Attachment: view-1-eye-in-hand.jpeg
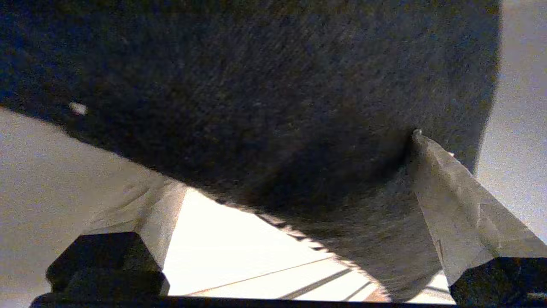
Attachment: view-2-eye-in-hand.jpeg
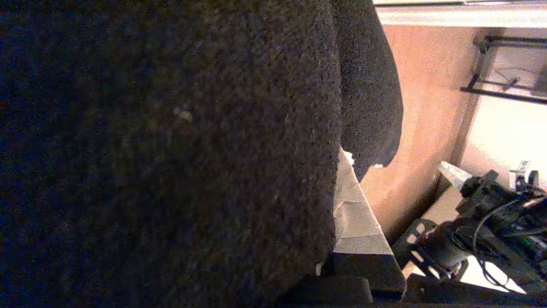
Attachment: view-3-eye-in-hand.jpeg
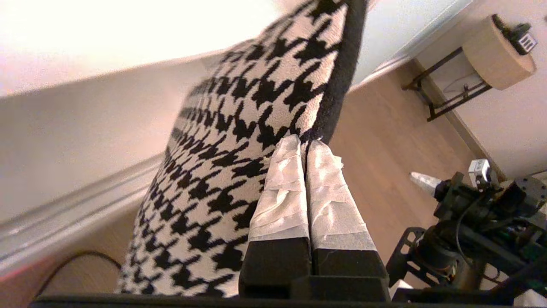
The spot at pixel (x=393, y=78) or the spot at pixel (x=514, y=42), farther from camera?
the spot at pixel (x=393, y=78)
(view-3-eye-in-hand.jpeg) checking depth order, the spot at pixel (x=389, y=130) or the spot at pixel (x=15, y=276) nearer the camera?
the spot at pixel (x=15, y=276)
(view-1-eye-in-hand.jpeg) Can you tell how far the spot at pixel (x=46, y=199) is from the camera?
11.9 centimetres
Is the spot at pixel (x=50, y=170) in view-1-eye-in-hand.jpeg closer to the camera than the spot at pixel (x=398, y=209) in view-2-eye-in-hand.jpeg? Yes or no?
yes
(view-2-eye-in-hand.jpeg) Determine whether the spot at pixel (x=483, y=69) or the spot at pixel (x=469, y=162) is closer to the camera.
the spot at pixel (x=483, y=69)
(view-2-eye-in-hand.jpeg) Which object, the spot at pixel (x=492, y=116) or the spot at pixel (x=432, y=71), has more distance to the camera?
the spot at pixel (x=492, y=116)
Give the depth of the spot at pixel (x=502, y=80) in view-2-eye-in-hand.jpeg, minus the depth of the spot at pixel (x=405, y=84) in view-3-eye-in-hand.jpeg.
-30.2 centimetres
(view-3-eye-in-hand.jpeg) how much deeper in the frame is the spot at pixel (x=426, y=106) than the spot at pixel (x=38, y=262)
136.2 centimetres
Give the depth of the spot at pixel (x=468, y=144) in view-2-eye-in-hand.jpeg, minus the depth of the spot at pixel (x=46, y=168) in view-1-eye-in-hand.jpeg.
194.5 centimetres
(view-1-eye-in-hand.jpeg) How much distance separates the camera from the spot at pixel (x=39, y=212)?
11.9 centimetres
